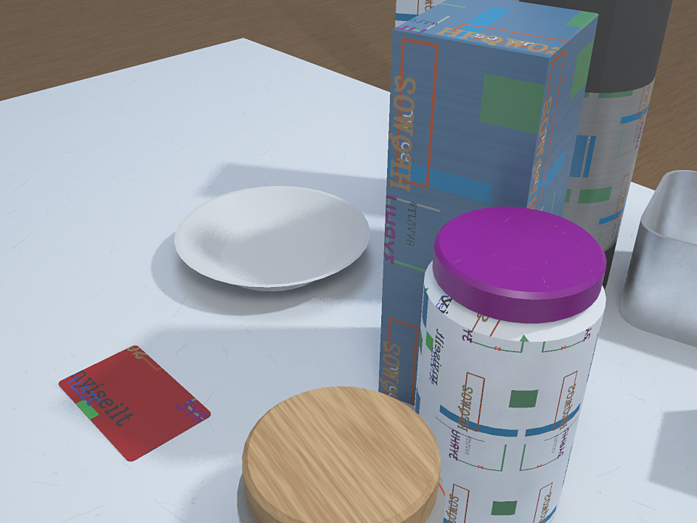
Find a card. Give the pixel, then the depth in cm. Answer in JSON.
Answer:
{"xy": [133, 402], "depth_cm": 45.6}

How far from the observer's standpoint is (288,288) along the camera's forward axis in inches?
21.59

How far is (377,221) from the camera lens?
2.084ft

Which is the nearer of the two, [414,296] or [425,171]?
[425,171]

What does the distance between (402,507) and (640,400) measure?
269 millimetres

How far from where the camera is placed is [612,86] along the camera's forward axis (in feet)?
1.488

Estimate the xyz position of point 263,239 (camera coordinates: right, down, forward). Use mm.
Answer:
(-66, -17, 603)

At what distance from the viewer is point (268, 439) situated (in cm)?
26.8

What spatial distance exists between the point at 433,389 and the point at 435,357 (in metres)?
0.018

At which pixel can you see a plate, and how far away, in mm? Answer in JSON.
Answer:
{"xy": [272, 237], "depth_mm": 606}

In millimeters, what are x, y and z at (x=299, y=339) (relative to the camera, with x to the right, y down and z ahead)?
(-32, 51, 508)

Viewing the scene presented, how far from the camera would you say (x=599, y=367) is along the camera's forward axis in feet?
1.598

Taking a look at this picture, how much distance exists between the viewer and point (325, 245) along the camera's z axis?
59.7 cm

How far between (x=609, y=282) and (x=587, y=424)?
6.02 inches

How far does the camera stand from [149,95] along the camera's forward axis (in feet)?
2.832

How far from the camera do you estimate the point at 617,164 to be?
1.595ft

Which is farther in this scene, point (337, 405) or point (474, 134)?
point (474, 134)

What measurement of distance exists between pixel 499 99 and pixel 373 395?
141 millimetres

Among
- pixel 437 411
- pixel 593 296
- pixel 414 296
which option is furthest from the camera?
pixel 414 296
